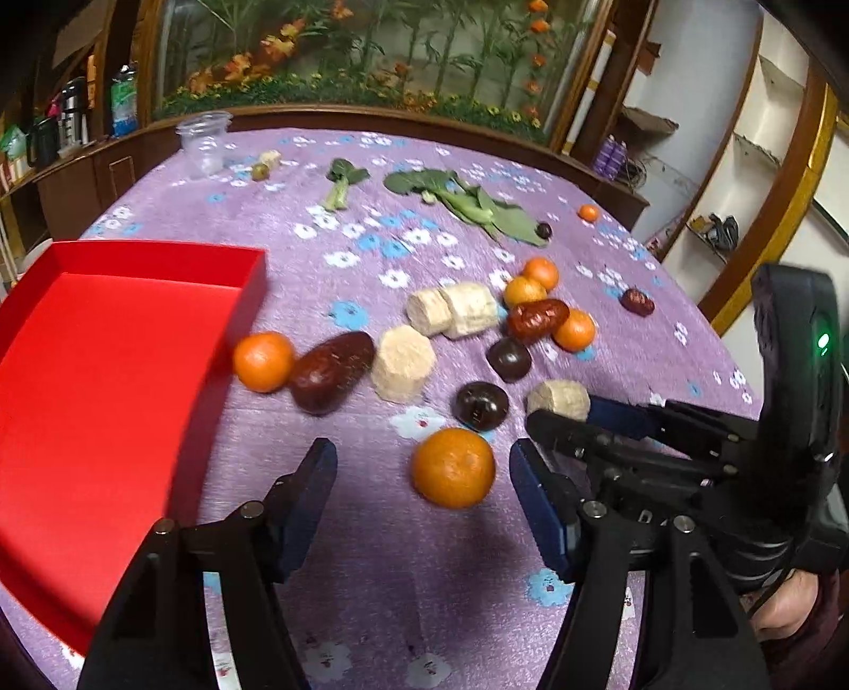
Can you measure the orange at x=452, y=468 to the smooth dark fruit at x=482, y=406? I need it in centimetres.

Roughly 4.5 cm.

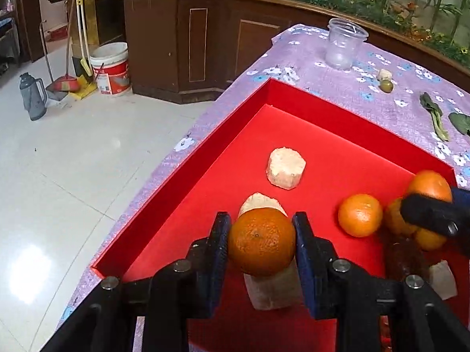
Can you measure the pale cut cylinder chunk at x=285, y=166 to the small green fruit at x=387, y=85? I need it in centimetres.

Roughly 31.2 cm.

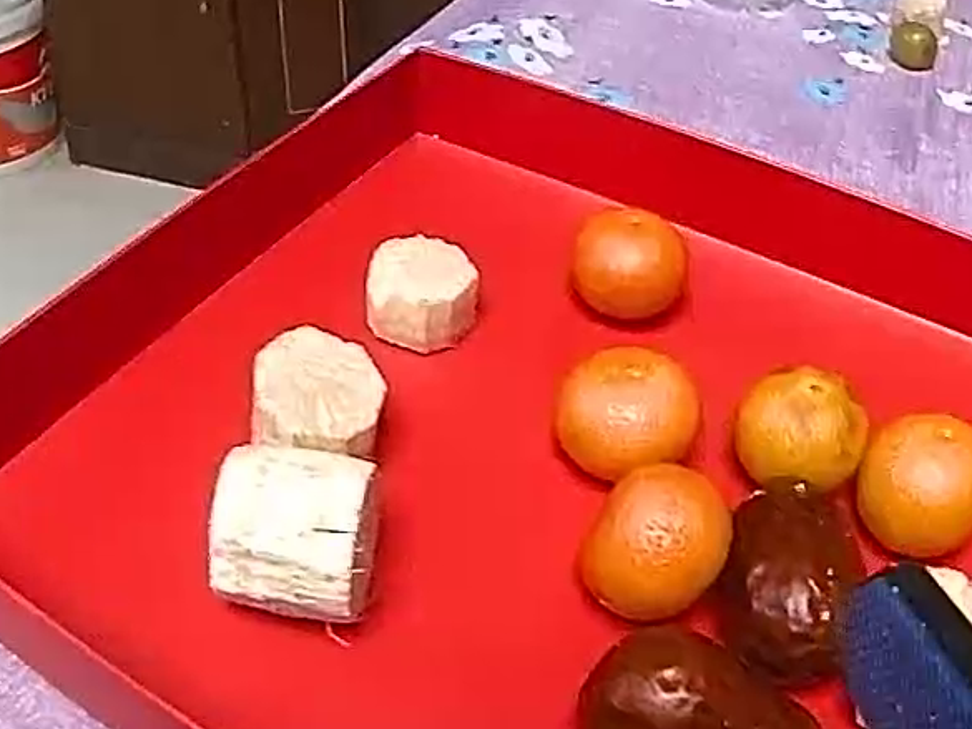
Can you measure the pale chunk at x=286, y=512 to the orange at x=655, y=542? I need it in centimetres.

Roughly 7.4 cm.

